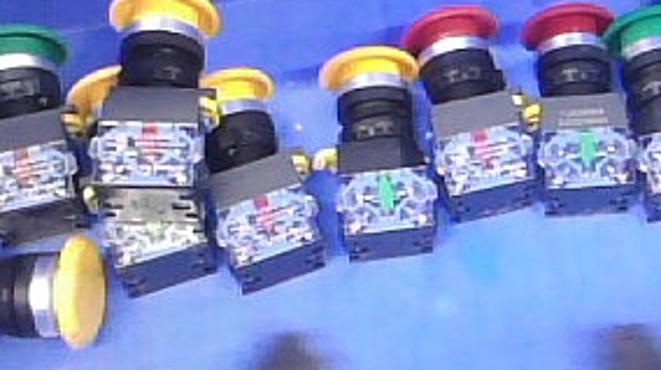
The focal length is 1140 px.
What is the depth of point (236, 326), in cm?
41.2
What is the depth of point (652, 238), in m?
0.43
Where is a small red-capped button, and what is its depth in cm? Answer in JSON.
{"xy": [464, 19], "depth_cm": 43.8}
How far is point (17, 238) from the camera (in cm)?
41.2
